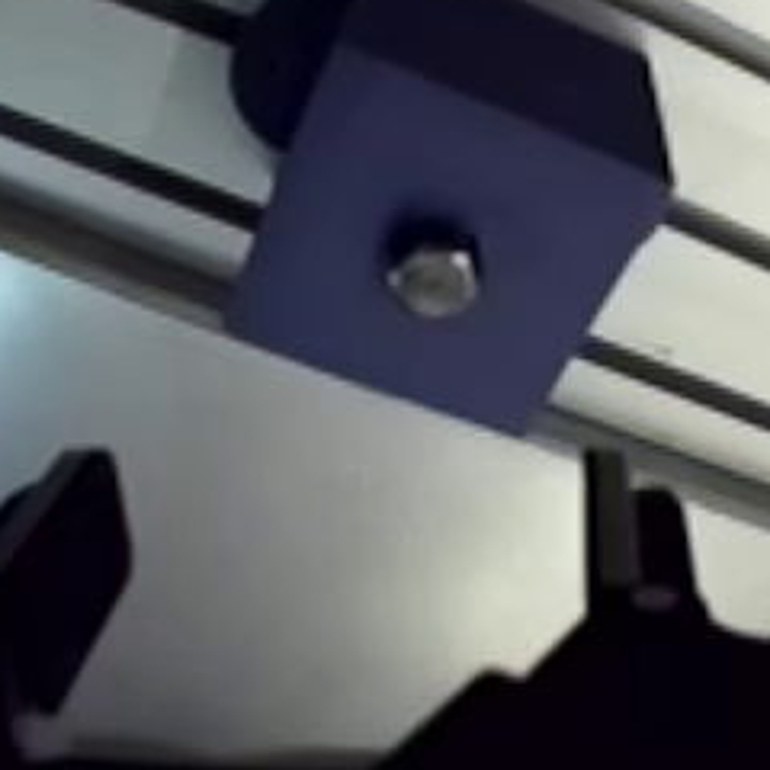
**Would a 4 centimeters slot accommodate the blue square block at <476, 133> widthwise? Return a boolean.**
false

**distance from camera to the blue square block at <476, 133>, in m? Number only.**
0.241

